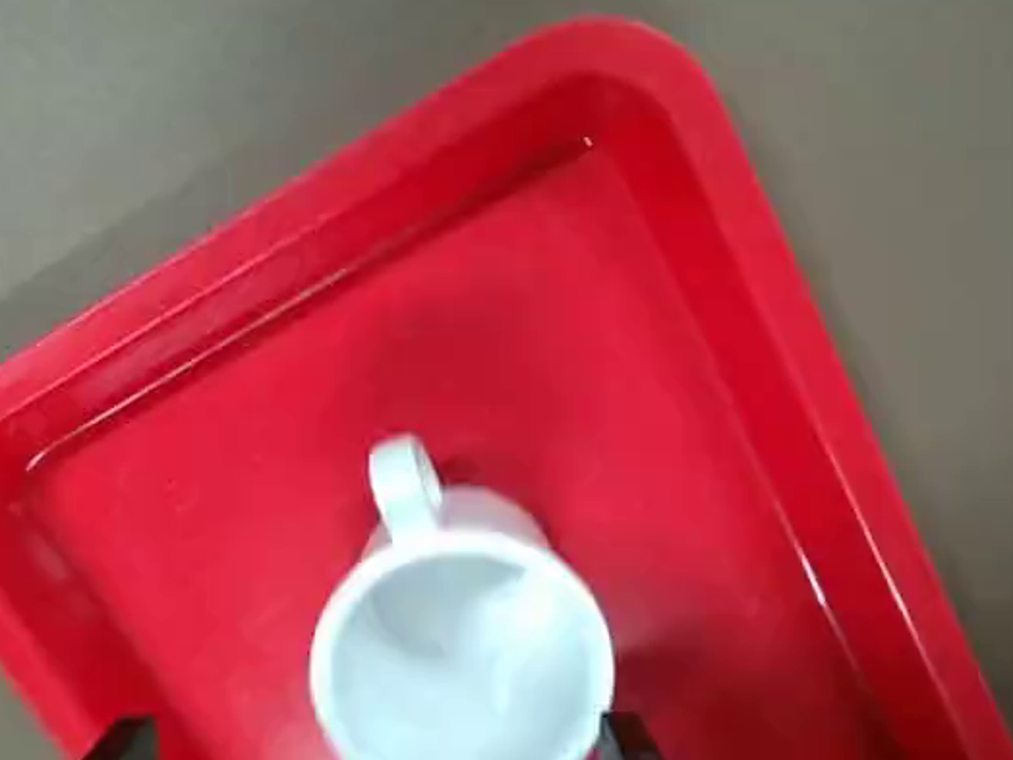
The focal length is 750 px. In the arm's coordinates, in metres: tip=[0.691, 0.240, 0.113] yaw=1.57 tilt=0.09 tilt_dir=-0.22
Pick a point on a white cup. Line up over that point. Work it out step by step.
White cup: pixel (464, 646)
Spot straight below the gripper: (403, 588)
Gap right in the image ≈ 0.019 m
Gap up in the image ≈ -0.018 m
Image right, in the arm's axes = (cos(yaw), sin(yaw)) = (cos(1.57), sin(1.57)) = (0.001, 1.000)
Image up, in the arm's axes = (-sin(yaw), cos(yaw)) = (-1.000, 0.001)
Move = gap right × image right + gap up × image up = 0.019 × (0.001, 1.000) + (-0.018) × (-1.000, 0.001) = (0.018, 0.019) m
Goal = tip + move = (0.691, 0.240) + (0.018, 0.019) = (0.709, 0.259) m
Length of the move = √(0.018² + 0.019²) = 0.026 m
Lined up to begin with (within 0.02 m)? 0.026 ≥ 0.02, so no
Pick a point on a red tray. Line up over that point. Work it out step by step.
Red tray: pixel (542, 279)
Spot straight below the gripper: (403, 588)
Gap right in the image ≈ 0.044 m
Gap up in the image ≈ 0.092 m
Image right, in the arm's axes = (cos(yaw), sin(yaw)) = (cos(1.57), sin(1.57)) = (0.001, 1.000)
Image up, in the arm's axes = (-sin(yaw), cos(yaw)) = (-1.000, 0.001)
Move = gap right × image right + gap up × image up = 0.044 × (0.001, 1.000) + 0.092 × (-1.000, 0.001) = (-0.092, 0.044) m
Goal = tip + move = (0.691, 0.240) + (-0.092, 0.044) = (0.599, 0.284) m
Length of the move = √((-0.092)² + 0.044²) = 0.102 m
Lined up to begin with (within 0.02 m)? 0.102 ≥ 0.02, so no
